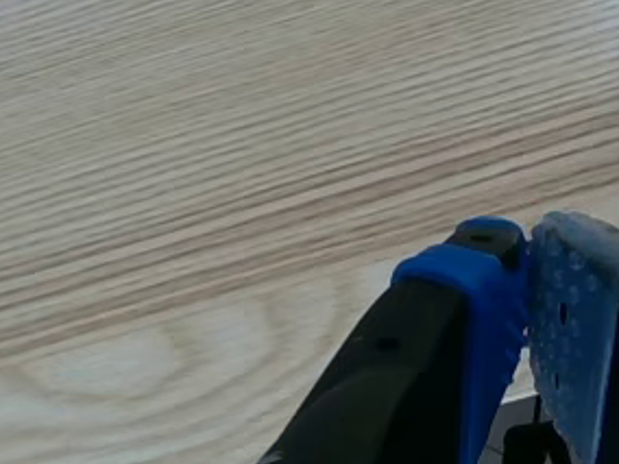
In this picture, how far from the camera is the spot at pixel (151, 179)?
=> 0.195 meters
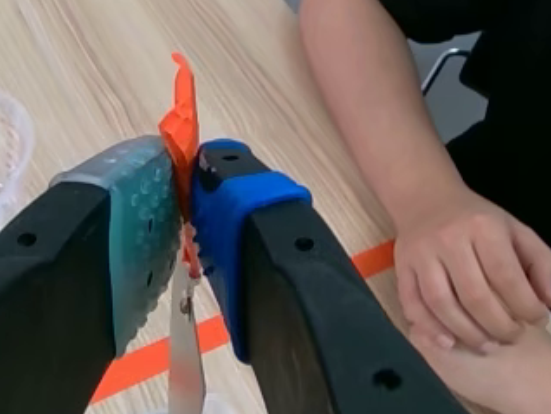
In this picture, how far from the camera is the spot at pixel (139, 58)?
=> 0.589 meters
